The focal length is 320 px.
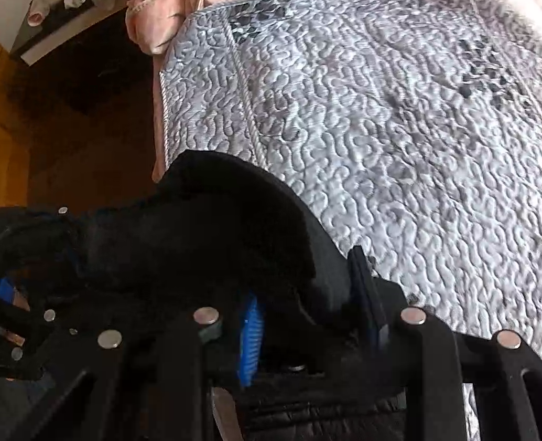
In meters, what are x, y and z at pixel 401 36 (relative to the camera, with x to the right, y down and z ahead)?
(0.216, -0.307, 0.449)

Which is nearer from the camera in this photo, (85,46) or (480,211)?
(480,211)

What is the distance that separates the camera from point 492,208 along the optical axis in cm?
37.6

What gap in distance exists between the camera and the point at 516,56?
0.406 m

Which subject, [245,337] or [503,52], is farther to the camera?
[503,52]

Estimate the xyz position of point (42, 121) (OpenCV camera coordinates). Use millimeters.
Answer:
(-1103, -415, 1205)

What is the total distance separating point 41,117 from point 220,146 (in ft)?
4.299

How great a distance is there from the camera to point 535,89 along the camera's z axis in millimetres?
387

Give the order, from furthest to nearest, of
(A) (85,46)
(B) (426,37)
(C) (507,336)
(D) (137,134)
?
(D) (137,134), (A) (85,46), (B) (426,37), (C) (507,336)

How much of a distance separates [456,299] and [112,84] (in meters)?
1.289

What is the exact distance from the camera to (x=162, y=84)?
21.43 inches

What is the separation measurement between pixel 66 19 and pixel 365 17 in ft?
2.918

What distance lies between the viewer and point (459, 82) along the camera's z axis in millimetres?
416

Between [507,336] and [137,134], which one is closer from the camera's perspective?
[507,336]

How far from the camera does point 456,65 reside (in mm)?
421

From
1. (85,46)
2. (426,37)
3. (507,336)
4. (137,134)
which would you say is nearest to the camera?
(507,336)

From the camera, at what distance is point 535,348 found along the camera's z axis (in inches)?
12.75

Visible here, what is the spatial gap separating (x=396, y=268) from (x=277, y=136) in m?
0.252

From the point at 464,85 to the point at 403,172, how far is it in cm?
19.0

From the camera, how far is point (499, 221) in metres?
0.372

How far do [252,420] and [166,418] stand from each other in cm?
38.4

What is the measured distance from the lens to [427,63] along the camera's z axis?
0.433 meters

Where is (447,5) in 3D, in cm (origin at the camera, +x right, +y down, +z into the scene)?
(32.9, -40.1, 44.4)
